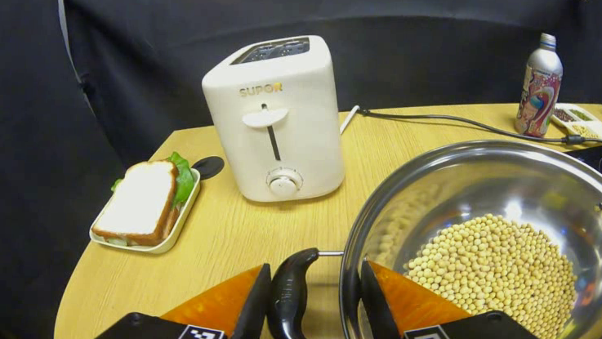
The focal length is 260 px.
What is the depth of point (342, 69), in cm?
50.2
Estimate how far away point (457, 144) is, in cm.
20.5
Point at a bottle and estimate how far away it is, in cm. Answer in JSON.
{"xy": [537, 103], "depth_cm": 29.1}
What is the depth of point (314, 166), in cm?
24.4
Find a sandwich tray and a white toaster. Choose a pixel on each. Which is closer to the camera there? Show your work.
Sandwich tray: at (163, 246), depth ≈ 21.4 cm
White toaster: at (269, 89), depth ≈ 19.1 cm
Depths: 19.1 < 21.4
Closer to the camera: white toaster
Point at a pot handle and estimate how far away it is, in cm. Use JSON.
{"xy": [287, 307], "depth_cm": 10.9}
